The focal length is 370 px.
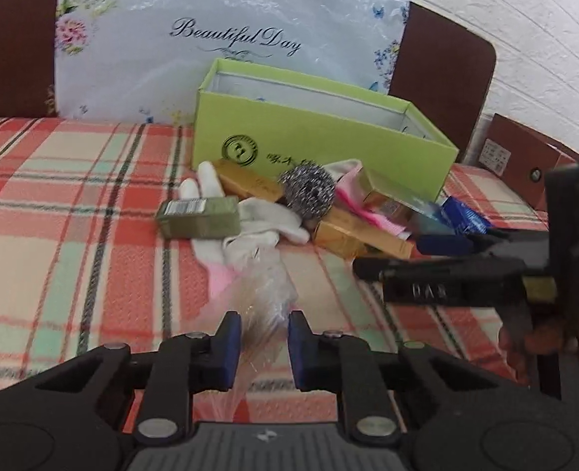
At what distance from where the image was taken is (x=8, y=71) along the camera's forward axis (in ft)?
1.192

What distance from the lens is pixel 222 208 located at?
274 mm

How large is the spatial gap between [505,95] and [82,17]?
0.745 metres

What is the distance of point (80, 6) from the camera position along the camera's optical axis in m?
0.346

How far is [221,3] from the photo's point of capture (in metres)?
0.402

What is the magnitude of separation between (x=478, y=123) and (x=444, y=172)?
1.139 feet

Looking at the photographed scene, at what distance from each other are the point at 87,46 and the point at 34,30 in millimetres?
84

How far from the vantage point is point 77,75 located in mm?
402

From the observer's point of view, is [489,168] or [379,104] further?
[489,168]

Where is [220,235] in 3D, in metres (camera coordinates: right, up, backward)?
(-0.052, 0.000, -0.279)

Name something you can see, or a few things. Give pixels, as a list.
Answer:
- clear packet (266,290)

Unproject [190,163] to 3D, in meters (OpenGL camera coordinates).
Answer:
(-0.105, 0.077, -0.381)

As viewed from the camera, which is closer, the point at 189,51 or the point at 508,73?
the point at 189,51

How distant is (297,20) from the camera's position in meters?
0.440

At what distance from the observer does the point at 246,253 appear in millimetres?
263

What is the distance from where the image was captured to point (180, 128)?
460 mm

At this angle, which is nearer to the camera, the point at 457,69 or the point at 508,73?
the point at 457,69

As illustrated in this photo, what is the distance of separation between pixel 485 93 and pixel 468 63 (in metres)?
0.077
